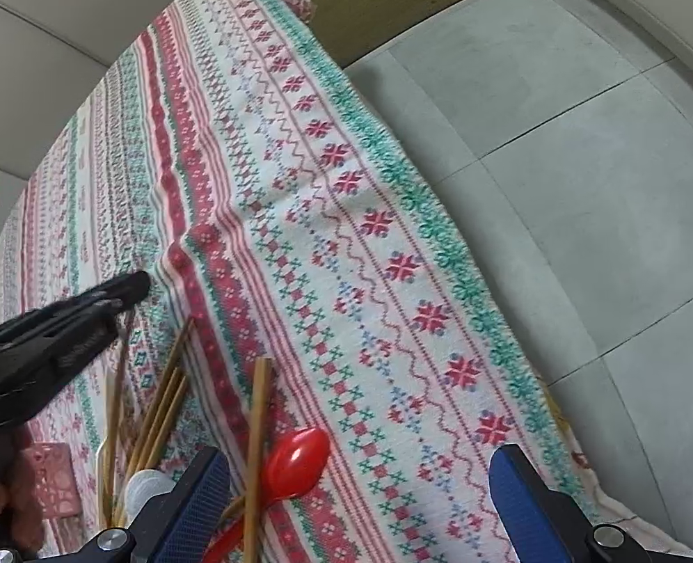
Input: Distance from the point at 559,316 to the point at 85,84?
A: 0.494 meters
B: 1.079 meters
C: 5.163 meters
D: 2.361 meters
Output: B
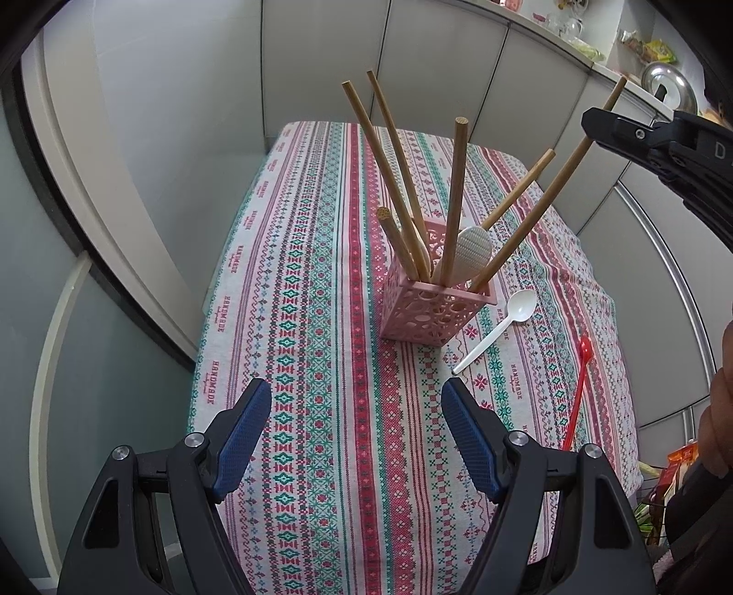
Input: Distance from the point at 453,387 to the point at 340,112?
A: 0.541 meters
B: 4.057 meters
C: 2.073 meters
D: 1.059 meters
Output: D
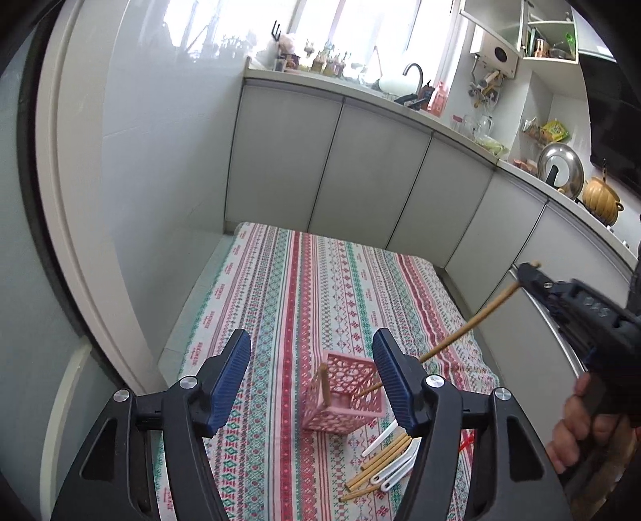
Input: Distance from the point at 371,175 to the point at 285,101?
A: 0.693 meters
B: 0.223 meters
C: 0.475 meters
D: 0.326 meters
Output: C
